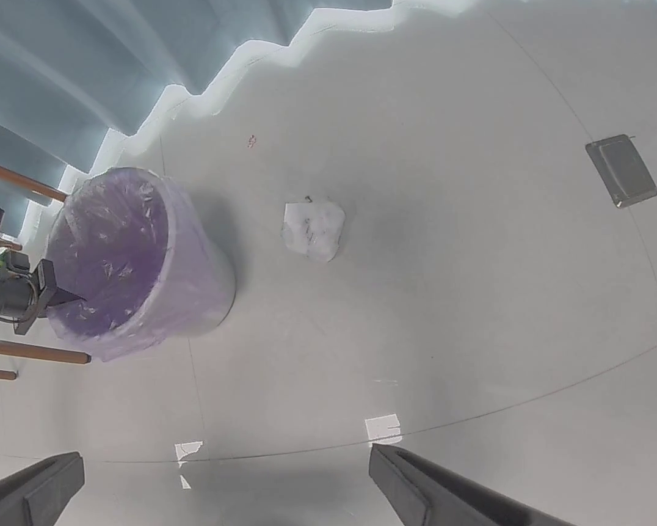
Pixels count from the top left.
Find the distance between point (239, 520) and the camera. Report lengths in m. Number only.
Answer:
0.410
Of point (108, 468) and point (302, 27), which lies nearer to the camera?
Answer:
point (108, 468)
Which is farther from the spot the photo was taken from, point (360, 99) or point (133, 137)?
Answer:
point (133, 137)
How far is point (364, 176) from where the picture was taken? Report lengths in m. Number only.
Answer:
0.546
